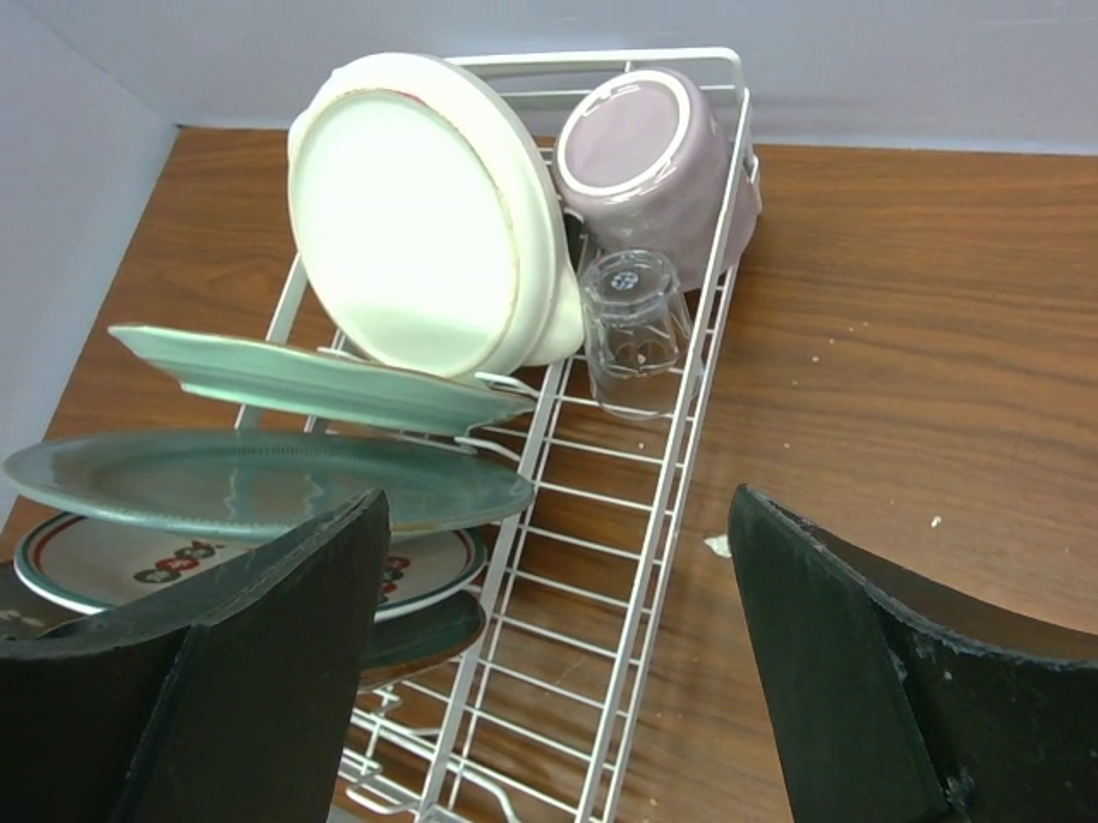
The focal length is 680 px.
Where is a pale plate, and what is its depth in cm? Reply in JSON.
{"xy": [234, 369], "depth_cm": 25.1}
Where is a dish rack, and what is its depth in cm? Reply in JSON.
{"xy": [512, 732], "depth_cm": 40.2}
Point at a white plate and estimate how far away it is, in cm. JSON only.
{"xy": [424, 213], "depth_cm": 35.1}
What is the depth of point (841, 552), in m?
0.103
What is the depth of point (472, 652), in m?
0.357
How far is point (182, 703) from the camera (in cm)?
6.9
